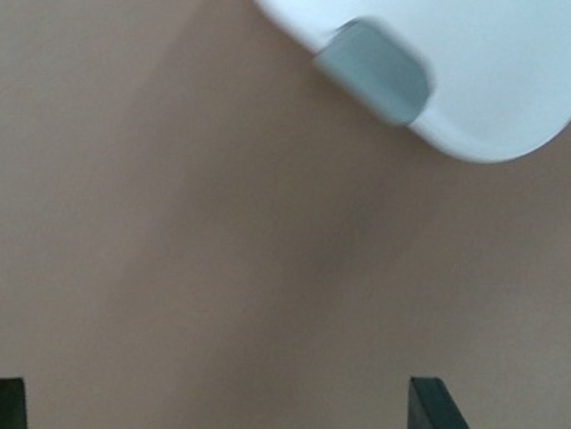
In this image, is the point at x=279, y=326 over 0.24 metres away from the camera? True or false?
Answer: true
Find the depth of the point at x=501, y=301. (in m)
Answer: 0.557 metres
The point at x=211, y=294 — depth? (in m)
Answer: 0.494 metres
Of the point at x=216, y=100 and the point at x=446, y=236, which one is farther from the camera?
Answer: the point at x=446, y=236
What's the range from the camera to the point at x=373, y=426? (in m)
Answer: 0.566 metres
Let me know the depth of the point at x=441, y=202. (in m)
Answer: 0.515 metres
